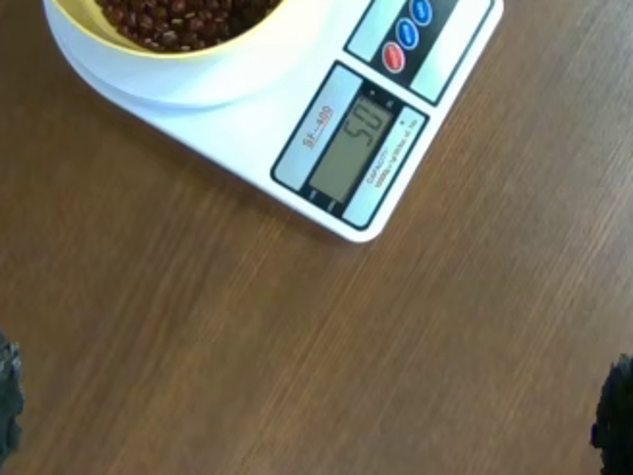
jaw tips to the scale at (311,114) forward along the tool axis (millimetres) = 219
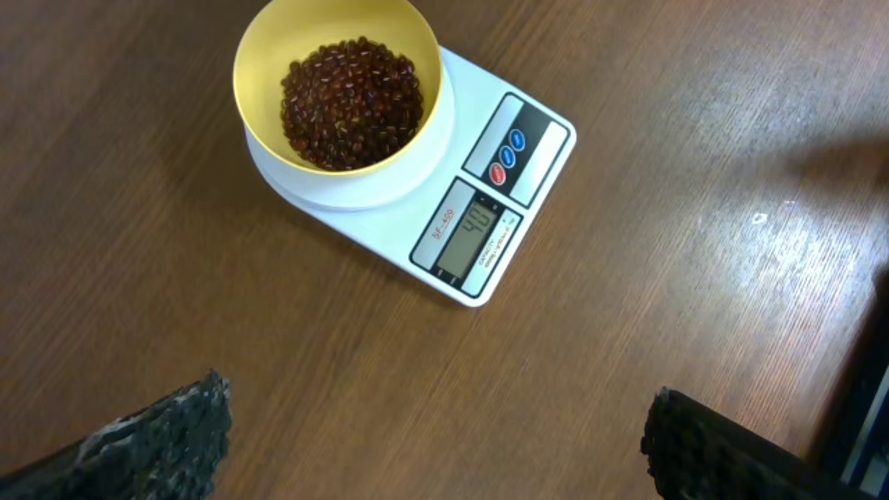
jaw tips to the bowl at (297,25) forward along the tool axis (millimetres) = 244
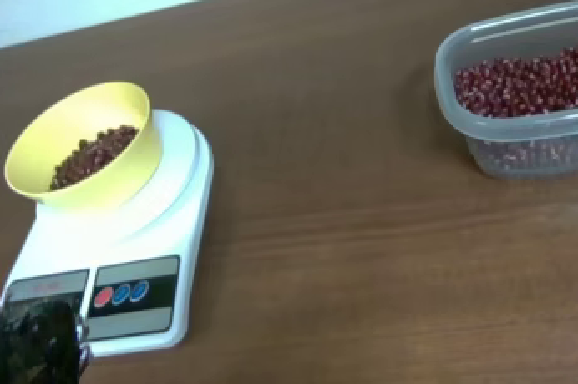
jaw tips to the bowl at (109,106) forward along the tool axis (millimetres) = 362
